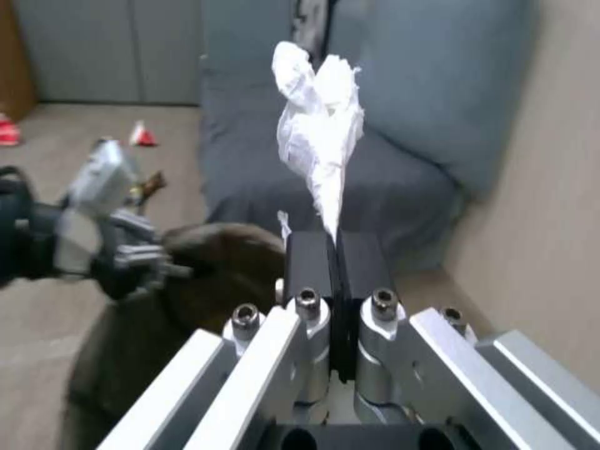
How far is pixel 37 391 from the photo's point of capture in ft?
2.06

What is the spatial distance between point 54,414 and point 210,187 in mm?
465

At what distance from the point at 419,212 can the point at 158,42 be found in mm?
1733

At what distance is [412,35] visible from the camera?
93.8cm

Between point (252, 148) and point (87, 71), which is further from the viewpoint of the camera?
point (87, 71)

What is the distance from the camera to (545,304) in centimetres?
75.9

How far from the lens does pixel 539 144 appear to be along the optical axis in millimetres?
739

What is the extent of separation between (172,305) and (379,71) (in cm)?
96.2

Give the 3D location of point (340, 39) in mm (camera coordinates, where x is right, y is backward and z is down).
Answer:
(191, -1503, -696)

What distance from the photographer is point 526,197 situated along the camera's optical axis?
785 millimetres

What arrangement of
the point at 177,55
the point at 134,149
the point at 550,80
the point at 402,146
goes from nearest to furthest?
the point at 550,80 → the point at 402,146 → the point at 134,149 → the point at 177,55

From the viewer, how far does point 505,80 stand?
0.75m

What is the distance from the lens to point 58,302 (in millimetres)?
780

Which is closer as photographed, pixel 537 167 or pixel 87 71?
pixel 537 167

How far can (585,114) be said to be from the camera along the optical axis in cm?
64.2

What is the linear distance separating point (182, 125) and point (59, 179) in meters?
0.69

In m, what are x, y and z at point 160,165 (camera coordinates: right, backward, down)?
(-0.663, -1.445, -0.221)

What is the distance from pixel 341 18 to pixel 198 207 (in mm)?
963

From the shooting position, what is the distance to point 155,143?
160.4 cm

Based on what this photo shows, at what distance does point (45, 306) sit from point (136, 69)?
4.759ft

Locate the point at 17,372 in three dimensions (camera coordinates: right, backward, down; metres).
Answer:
(-0.603, -0.649, 0.228)

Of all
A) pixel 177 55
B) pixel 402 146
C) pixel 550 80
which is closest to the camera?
pixel 550 80

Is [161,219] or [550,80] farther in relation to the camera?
[161,219]
